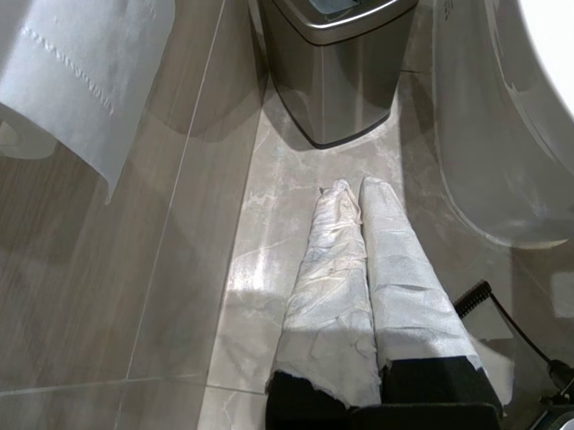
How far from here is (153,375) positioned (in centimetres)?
49.4

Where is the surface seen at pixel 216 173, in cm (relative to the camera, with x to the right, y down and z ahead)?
(-10.0, -6.0, 62.9)

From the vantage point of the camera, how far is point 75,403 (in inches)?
13.90

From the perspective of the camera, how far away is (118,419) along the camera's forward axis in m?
0.42

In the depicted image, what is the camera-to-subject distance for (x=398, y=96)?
84.0cm

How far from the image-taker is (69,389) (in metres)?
0.34

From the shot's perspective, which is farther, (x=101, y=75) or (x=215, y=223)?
(x=215, y=223)

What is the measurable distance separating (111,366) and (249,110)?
50.4 centimetres

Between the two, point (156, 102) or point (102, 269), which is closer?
point (102, 269)

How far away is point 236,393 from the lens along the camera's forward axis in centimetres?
68.5

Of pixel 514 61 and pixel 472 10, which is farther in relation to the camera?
pixel 472 10

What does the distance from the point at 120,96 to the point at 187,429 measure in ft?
1.89

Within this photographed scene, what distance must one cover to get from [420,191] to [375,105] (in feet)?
0.58

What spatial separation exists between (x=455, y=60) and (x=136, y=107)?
544mm

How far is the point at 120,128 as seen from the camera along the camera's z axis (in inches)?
7.72

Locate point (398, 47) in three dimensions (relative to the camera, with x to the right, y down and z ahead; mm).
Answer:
(160, -240, 602)

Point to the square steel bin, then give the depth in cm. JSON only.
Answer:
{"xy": [335, 74], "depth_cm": 60.6}

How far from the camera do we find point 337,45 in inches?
21.56
